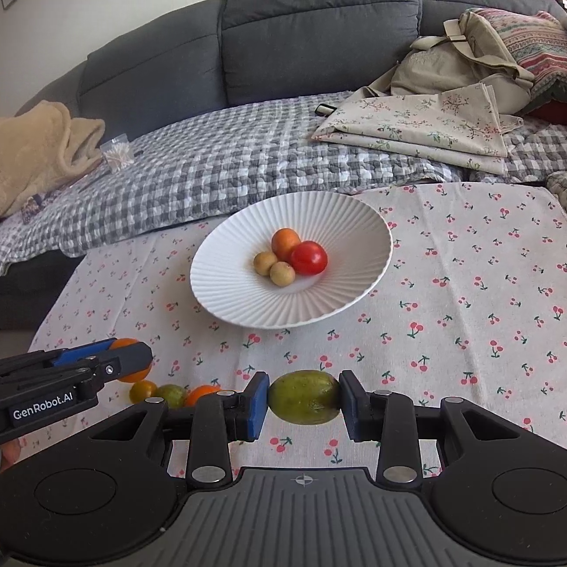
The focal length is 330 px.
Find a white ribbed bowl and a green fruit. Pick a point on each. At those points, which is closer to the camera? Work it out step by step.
White ribbed bowl: pixel (226, 300), depth: about 31.6 cm
Green fruit: pixel (305, 404), depth: about 12.2 cm
Depths: 12.2 < 31.6
Closer to the camera: green fruit
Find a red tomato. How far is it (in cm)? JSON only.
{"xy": [309, 257], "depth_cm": 33.6}
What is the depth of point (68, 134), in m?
0.782
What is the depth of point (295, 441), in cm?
23.9
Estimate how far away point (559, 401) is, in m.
0.200
